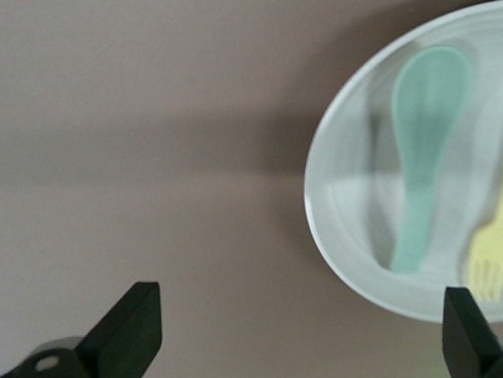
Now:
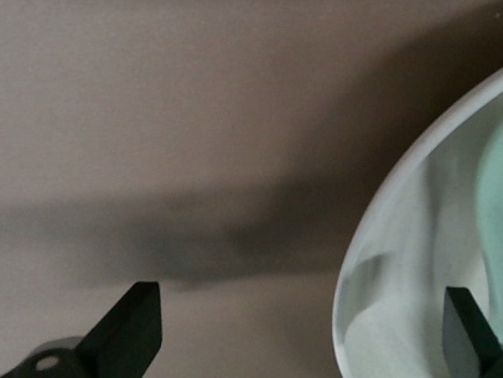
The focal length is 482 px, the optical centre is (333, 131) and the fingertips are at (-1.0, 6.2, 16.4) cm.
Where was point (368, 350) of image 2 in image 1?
[329, 222]
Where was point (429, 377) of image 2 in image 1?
[372, 252]
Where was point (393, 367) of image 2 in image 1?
[346, 239]
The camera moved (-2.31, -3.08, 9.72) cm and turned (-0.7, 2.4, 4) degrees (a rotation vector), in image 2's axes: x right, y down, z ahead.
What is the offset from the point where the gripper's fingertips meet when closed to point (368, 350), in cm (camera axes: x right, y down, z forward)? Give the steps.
In image 1: (329, 222)
Lens distortion: small
Without the rotation = (329, 222) rotated by (0.7, -2.4, -4) degrees = (315, 217)
Shift in y = 217 - 350 = -133 px
Pixels from centre = 217 - 131 = 86 px
Depth = (focal length * move down - pixels from centre * move ahead) / shift = (482 * (-3.08) - 86 * 9.72) / (-133) = (-1484.56 - 835.92) / (-133) = -2320.48 / (-133) = 17.4 cm
Right of the camera = (x - centre x) * depth / focal length = (368 - 333) * 17.4 / 482 = 1.3 cm
Down from the camera = (y - centre y) * depth / focal length = (350 - 131) * 17.4 / 482 = 7.9 cm
Offset = (right, down, depth) - fingertips = (1.3, 7.9, 17.4) - (-1.0, 6.2, 16.4) = (2.3, 1.7, 1.0) cm
Between the fingers? no
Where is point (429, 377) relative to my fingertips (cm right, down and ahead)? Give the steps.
In image 1: (372, 252)
Lens distortion: small
Without the rotation = (372, 252) rotated by (0.7, -2.4, -4) degrees = (360, 243)
Shift in y = 243 - 377 = -134 px
Pixels from centre = 243 - 131 = 112 px
Depth = (focal length * move down - pixels from centre * move ahead) / shift = (482 * (-3.08) - 112 * 9.72) / (-134) = (-1484.56 - 1088.64) / (-134) = -2573.2 / (-134) = 19.2 cm
Right of the camera = (x - centre x) * depth / focal length = (429 - 333) * 19.2 / 482 = 3.8 cm
Down from the camera = (y - centre y) * depth / focal length = (377 - 131) * 19.2 / 482 = 9.8 cm
Offset = (right, down, depth) - fingertips = (3.8, 9.8, 19.2) - (-1.0, 6.2, 16.4) = (4.8, 3.6, 2.8) cm
Between the fingers? no
